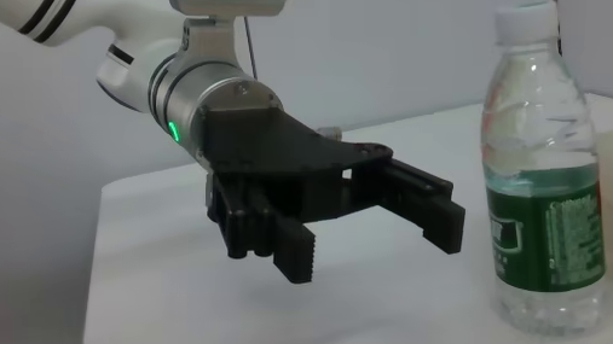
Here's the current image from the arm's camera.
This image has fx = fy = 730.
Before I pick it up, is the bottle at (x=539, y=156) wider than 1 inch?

Yes.

